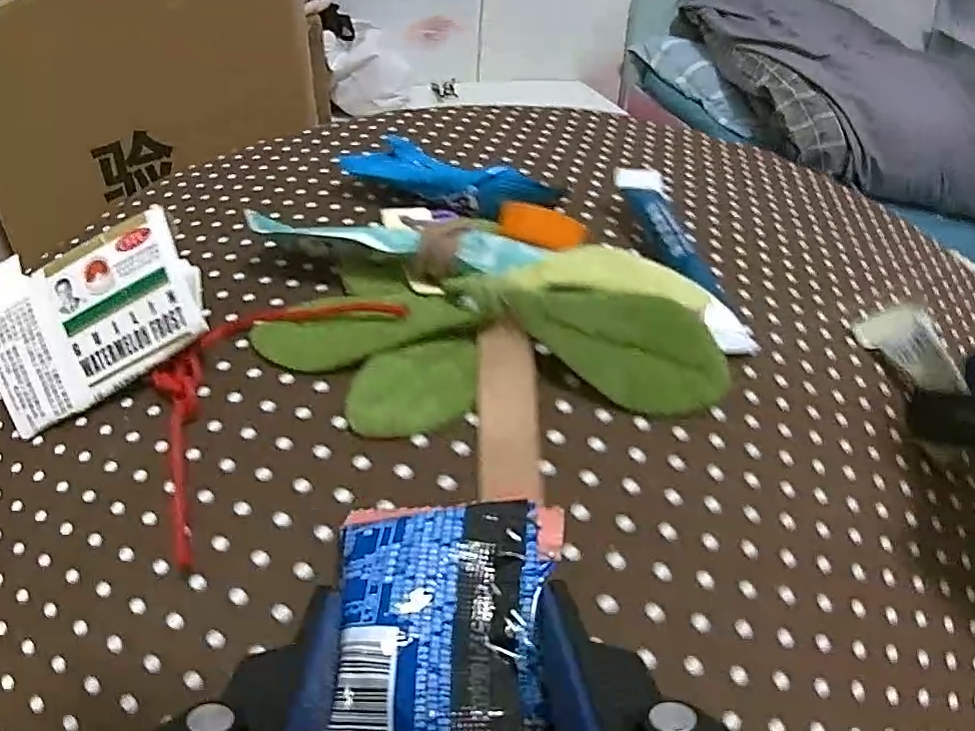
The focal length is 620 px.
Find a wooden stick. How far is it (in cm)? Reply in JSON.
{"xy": [513, 359], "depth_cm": 18.5}
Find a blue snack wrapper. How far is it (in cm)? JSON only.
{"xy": [432, 660], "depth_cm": 10.7}
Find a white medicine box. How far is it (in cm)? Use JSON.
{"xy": [92, 319], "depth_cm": 17.3}
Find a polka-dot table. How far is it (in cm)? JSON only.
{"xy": [783, 580], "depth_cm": 14.2}
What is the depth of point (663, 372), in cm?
17.4
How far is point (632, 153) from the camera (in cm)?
30.6
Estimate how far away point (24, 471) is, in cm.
16.6
